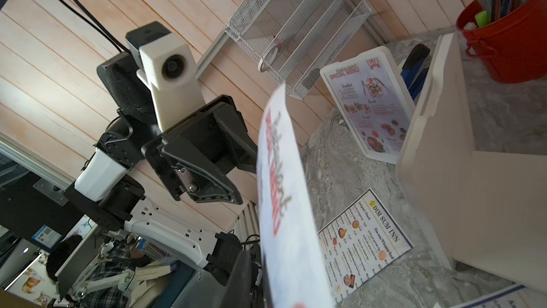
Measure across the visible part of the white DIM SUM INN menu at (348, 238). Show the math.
Actual size ≈ 12.9 cm
Edges: (334, 219), (375, 274)
Apparent size = sqrt((375 - 334)^2 + (274 - 219)^2) = 69 px
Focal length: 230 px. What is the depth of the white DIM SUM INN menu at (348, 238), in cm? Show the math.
Depth = focal length * actual size / apparent size = 230 * 12.9 / 69 = 43.0 cm
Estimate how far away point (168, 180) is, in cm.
21.7
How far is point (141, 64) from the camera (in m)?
0.171
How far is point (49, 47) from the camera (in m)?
0.680
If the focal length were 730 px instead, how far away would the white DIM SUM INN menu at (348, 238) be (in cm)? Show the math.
Depth = focal length * actual size / apparent size = 730 * 12.9 / 69 = 136.5 cm
